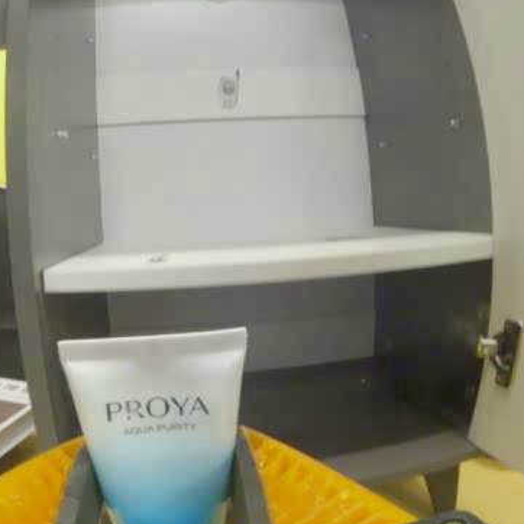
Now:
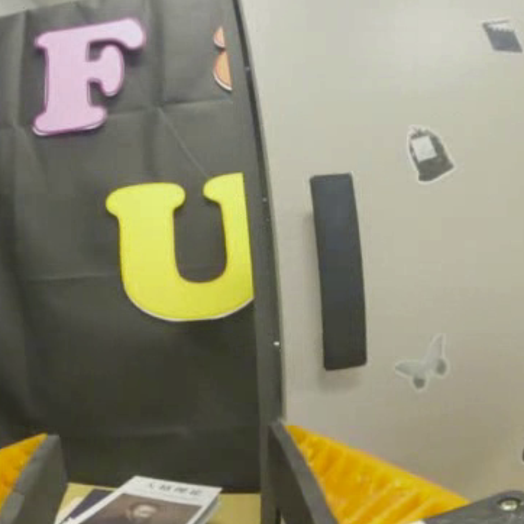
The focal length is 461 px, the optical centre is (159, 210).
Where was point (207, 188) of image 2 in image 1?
hidden
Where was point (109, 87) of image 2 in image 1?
out of view
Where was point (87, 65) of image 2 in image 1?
out of view
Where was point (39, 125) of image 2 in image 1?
out of view
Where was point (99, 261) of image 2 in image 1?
out of view
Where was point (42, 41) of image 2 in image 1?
out of view
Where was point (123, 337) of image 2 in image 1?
out of view
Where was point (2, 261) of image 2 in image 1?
out of view
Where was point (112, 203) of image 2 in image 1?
out of view
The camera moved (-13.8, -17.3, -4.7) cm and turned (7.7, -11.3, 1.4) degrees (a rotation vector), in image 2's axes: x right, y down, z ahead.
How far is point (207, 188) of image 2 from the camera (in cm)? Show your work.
Match in image 1: hidden, so can't triangulate
Depth by eye ~ 97.1 cm
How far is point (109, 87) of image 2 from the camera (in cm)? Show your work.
Match in image 1: out of view, so can't triangulate
Depth by eye ~ 109.9 cm
